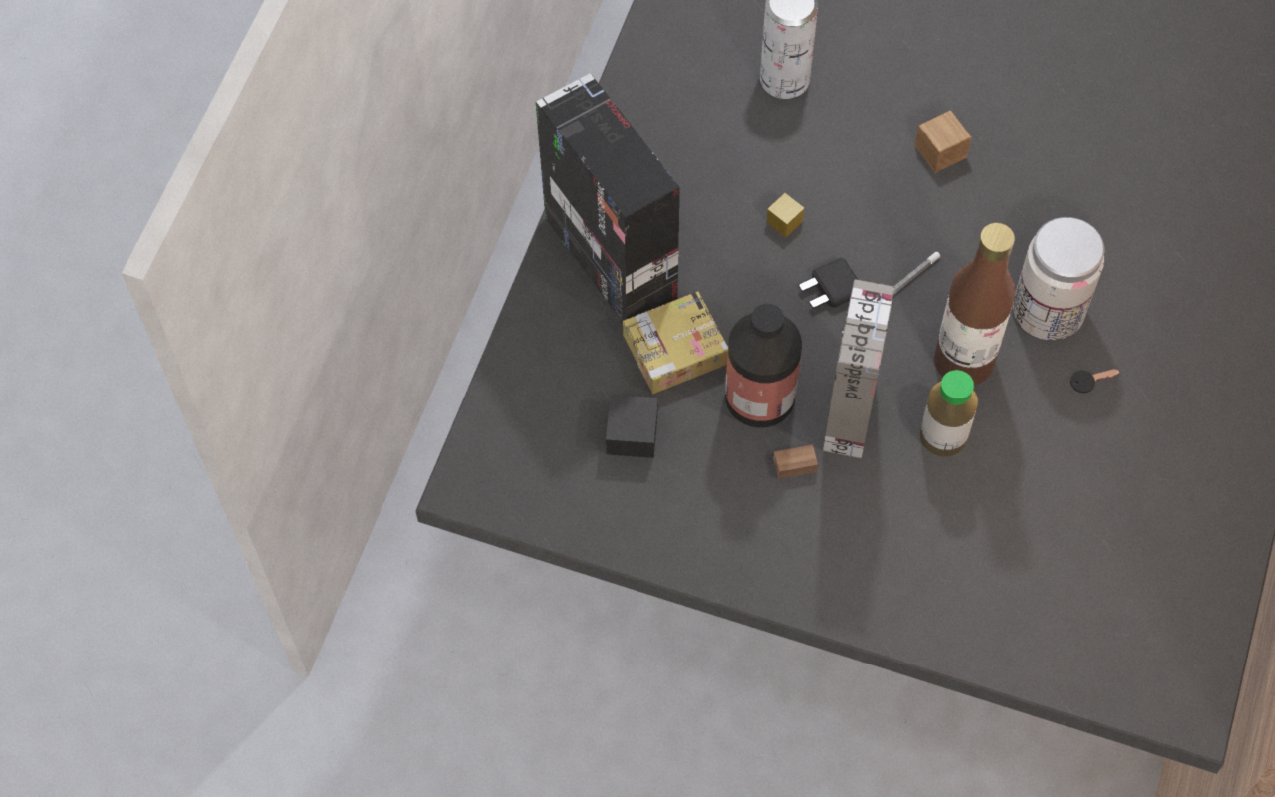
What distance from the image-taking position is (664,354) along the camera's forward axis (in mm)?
2098

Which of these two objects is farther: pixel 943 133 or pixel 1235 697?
pixel 943 133

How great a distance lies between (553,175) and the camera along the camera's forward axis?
82.62 inches

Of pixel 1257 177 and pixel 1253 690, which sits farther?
pixel 1257 177

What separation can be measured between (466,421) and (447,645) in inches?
24.61

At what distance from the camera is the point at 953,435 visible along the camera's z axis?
203.8 cm

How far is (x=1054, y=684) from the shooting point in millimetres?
1971

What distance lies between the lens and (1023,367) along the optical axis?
6.967 feet

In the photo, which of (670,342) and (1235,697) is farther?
(670,342)

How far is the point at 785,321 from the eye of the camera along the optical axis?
78.91 inches

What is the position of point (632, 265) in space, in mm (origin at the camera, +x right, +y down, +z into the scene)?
(-5, -127, 2046)

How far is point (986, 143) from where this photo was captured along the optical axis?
2246 mm

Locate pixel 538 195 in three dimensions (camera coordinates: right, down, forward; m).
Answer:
(-0.137, -0.280, 2.955)

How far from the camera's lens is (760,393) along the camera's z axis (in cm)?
202.9

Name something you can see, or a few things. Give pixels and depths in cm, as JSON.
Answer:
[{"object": "bottle", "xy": [978, 308], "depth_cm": 198.5}]

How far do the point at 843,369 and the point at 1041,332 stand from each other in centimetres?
29.2

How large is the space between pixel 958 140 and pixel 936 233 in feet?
0.32

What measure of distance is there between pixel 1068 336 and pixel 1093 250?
4.85 inches
